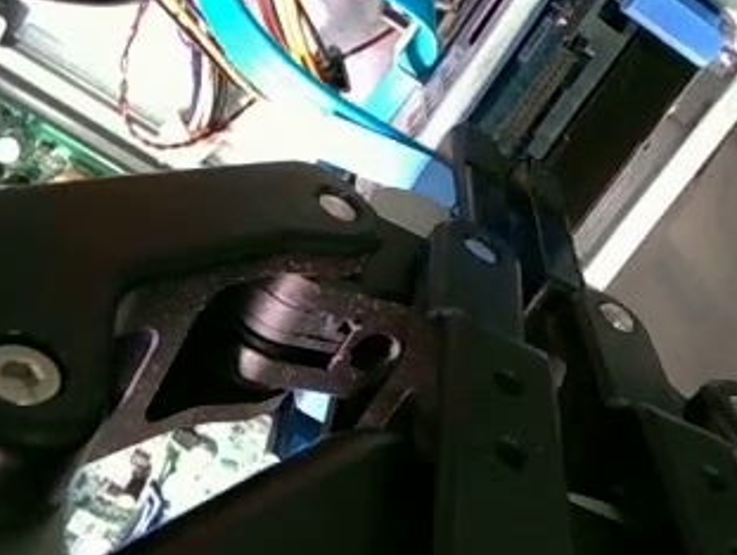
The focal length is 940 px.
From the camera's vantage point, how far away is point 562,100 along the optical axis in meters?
0.16

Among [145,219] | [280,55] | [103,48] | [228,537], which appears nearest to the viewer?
[228,537]

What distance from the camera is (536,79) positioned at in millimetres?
161

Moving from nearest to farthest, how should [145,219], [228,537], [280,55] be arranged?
1. [228,537]
2. [145,219]
3. [280,55]

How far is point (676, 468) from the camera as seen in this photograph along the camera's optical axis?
3.62 inches

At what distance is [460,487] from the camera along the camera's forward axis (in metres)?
0.08

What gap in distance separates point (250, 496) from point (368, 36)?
23.6cm

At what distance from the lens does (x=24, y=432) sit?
0.223 feet

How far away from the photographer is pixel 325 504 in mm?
81

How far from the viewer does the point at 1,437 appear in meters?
0.07

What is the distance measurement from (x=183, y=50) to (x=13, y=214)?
22.9 cm

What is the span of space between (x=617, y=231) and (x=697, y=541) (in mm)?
91

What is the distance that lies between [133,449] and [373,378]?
25.4 centimetres

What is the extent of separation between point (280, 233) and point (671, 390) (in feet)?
0.17

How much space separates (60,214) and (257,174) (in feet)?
0.09

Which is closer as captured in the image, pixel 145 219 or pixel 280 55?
pixel 145 219

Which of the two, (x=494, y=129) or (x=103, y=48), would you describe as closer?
(x=494, y=129)

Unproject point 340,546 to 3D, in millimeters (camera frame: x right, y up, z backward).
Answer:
(-2, -22, -77)

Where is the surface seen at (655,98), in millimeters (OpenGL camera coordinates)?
(50, 31, -158)

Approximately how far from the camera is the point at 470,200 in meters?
0.14

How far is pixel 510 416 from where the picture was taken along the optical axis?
0.09 meters

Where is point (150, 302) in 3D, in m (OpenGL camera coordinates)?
(-0.021, -0.002, -0.091)
